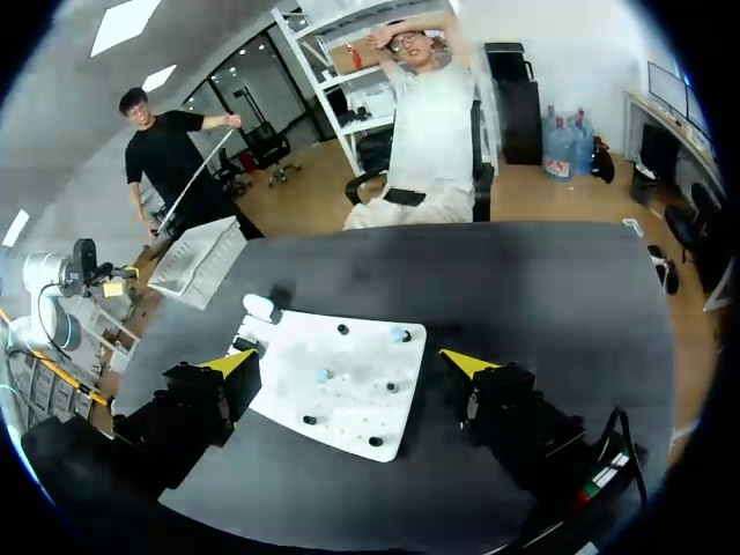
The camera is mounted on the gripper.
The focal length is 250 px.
(1) what depth is pixel (380,180) at
In centimetres, please. No need to be exact.
Solution: 205
(2) Nearer to camera: pixel (246,361), or pixel (221,290)?
Solution: pixel (246,361)
(3) Which one is less deep in the scene, pixel (533,201) or pixel (557,263)?
Solution: pixel (557,263)
